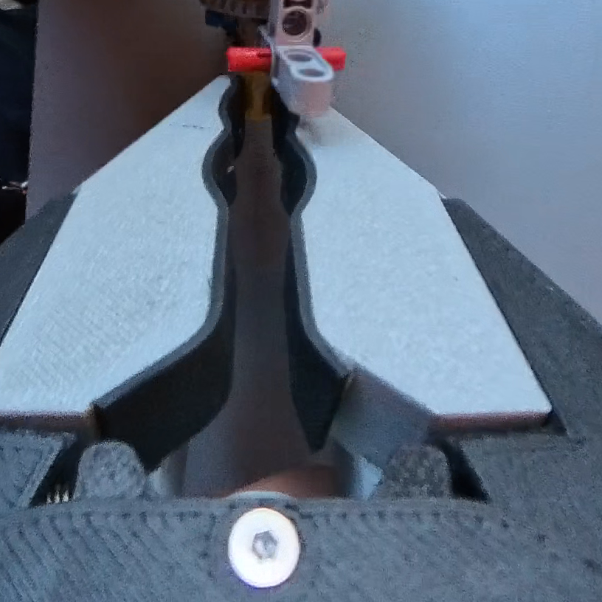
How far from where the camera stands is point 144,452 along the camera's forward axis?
77 mm

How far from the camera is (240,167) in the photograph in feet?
0.535

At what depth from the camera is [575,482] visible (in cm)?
6.7

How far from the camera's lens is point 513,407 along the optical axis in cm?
7.2

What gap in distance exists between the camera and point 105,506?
0.058 meters

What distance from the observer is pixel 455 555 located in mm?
58
